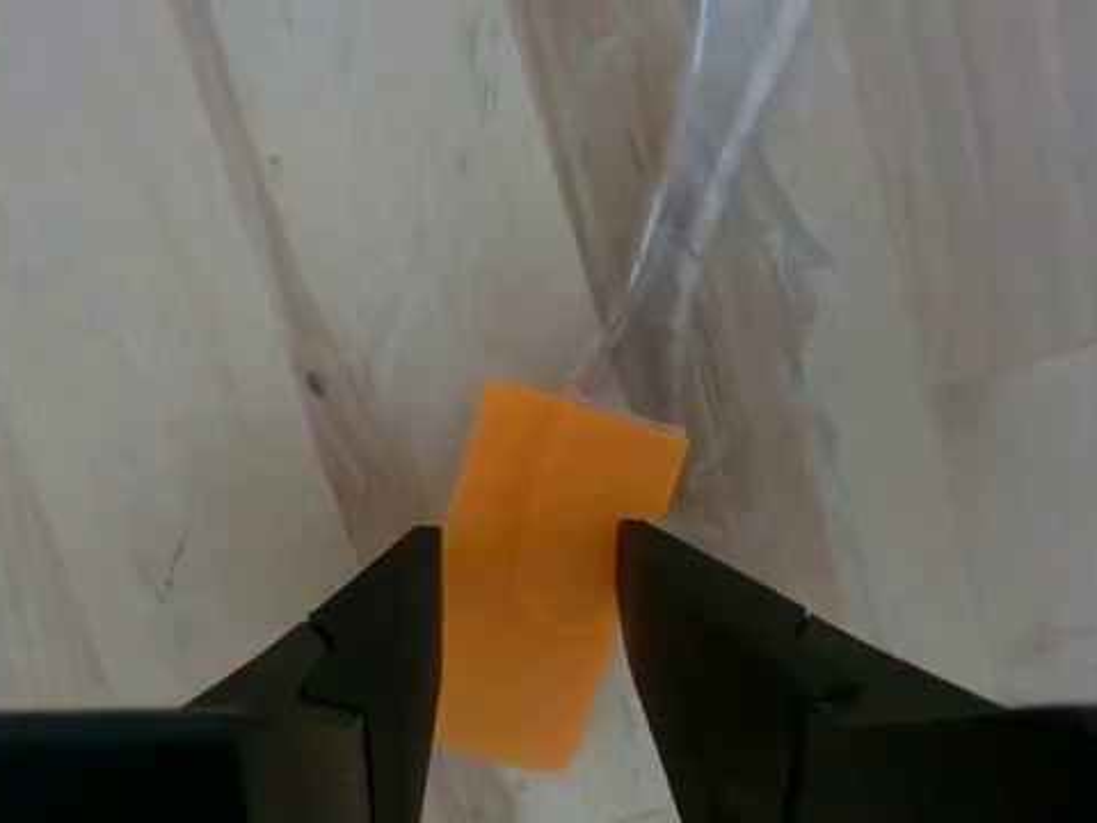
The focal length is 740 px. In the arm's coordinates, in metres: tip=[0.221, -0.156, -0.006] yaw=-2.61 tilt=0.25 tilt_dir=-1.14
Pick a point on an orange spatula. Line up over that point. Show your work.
Orange spatula: pixel (551, 572)
Spot straight below the gripper: (520, 542)
Error right in the image: about 0.005 m
Error up in the image: about -0.004 m
Image right, in the arm's axes = (cos(yaw), sin(yaw)) = (cos(-2.61), sin(-2.61)) = (-0.862, -0.507)
Image up, in the arm's axes = (-sin(yaw), cos(yaw)) = (0.507, -0.862)
Move = error right * image right + error up * image up = 0.005 * (-0.862, -0.507) + (-0.004) * (0.507, -0.862) = (-0.006, 0.001) m
Goal = tip + move = (0.221, -0.156) + (-0.006, 0.001) = (0.215, -0.155) m
Length of the move = sqrt((-0.006)^2 + 0.001^2) = 0.006 m
Lined up already (within 0.02 m)? 0.006 < 0.02, so yes
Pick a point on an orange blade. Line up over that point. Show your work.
Orange blade: pixel (563, 481)
Spot straight below the gripper: (520, 542)
Error right in the image: about 0.007 m
Error up in the image: about 0.010 m
Image right, in the arm's axes = (cos(yaw), sin(yaw)) = (cos(-2.61), sin(-2.61)) = (-0.862, -0.507)
Image up, in the arm's axes = (-sin(yaw), cos(yaw)) = (0.507, -0.862)
Move = error right * image right + error up * image up = 0.007 * (-0.862, -0.507) + 0.010 * (0.507, -0.862) = (-0.001, -0.012) m
Goal = tip + move = (0.221, -0.156) + (-0.001, -0.012) = (0.220, -0.168) m
Length of the move = sqrt((-0.001)^2 + (-0.012)^2) = 0.012 m
Lined up already (within 0.02 m)? 0.012 < 0.02, so yes
